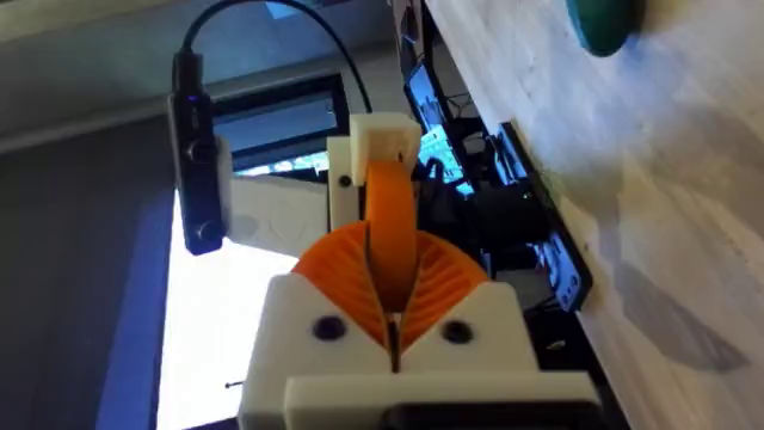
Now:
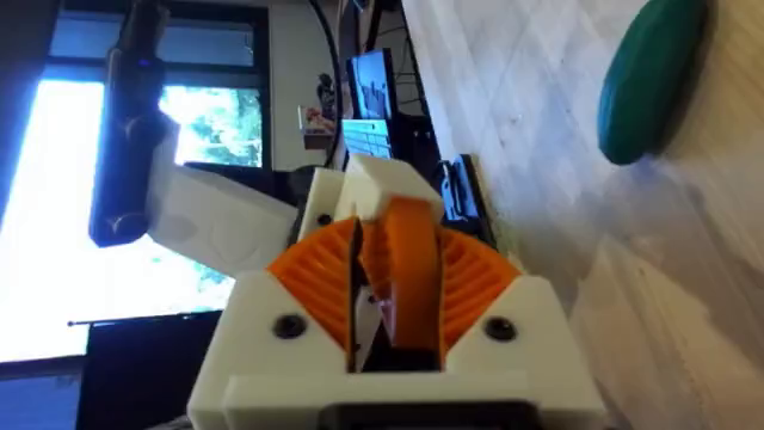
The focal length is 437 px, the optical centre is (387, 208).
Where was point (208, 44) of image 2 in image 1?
[297, 118]
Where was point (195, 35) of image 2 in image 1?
[285, 113]
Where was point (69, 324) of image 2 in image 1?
[226, 385]
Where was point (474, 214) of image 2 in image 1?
[523, 174]
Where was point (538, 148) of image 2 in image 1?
[555, 83]
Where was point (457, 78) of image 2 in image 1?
[484, 55]
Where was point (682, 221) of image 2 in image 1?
[676, 84]
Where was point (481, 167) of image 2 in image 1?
[520, 128]
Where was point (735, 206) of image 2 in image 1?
[712, 42]
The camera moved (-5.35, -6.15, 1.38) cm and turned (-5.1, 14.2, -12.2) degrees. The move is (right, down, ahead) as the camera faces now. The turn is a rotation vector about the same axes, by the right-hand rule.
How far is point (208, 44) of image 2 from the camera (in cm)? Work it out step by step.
In image 1: (297, 118)
Lens distortion: small
Corrected for the turn = (297, 118) rotated by (5.1, -14.2, 12.2) degrees = (201, 36)
Shift in y = 36 - 44 = -8 px, too small to triangulate
Depth by eye: about 292.2 cm
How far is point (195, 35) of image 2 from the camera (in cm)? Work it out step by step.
In image 1: (285, 113)
Lens distortion: small
Corrected for the turn = (285, 113) rotated by (5.1, -14.2, 12.2) degrees = (188, 26)
Shift in y = 26 - 35 = -9 px, too small to triangulate
Depth by eye: about 292.1 cm
